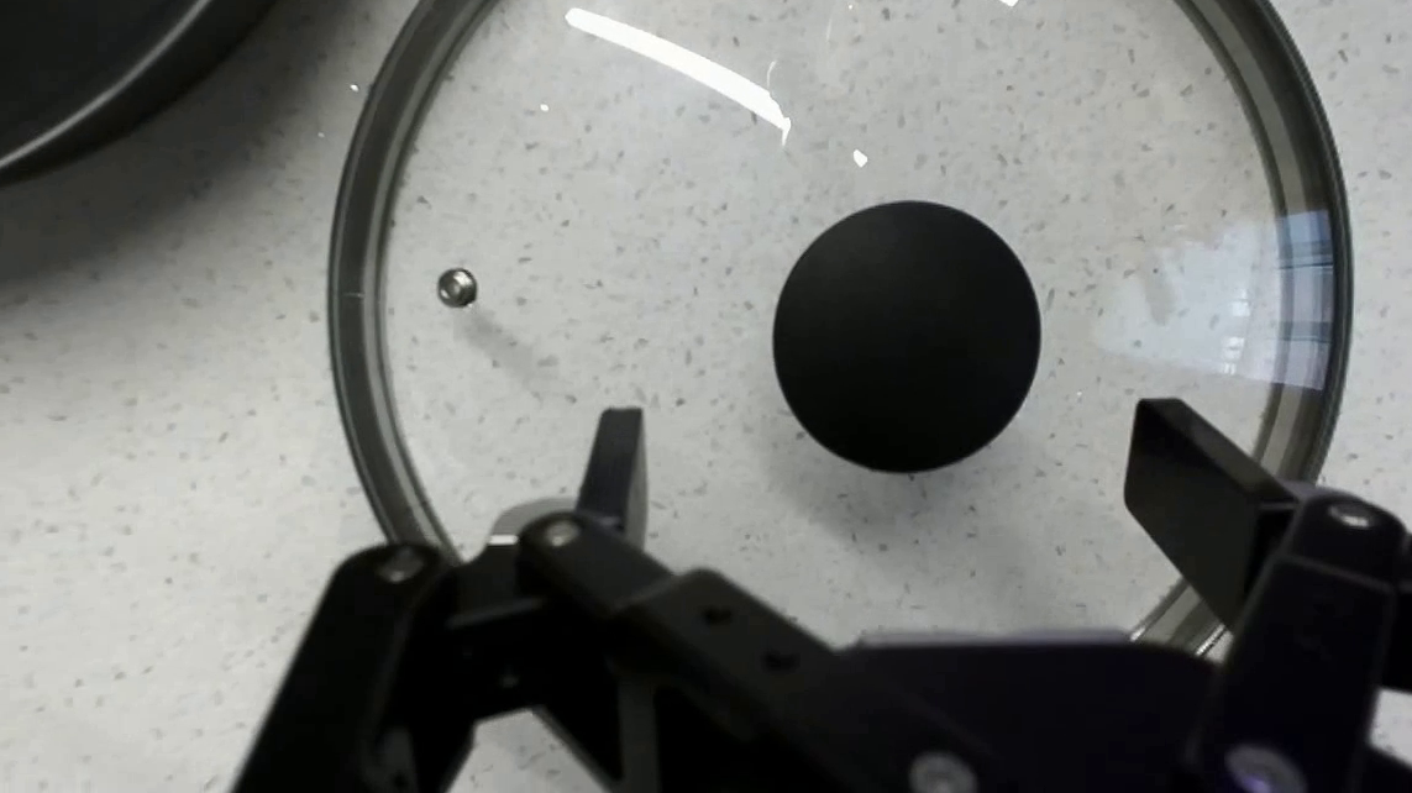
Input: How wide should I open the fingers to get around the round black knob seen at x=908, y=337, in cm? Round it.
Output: That'd be about 6 cm.
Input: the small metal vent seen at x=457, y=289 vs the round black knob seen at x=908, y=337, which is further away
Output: I'd go with the small metal vent.
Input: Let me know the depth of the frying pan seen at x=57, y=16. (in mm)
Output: I'd say 231 mm.
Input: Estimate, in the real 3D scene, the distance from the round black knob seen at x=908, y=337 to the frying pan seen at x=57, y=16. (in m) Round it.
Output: My estimate is 0.23 m.
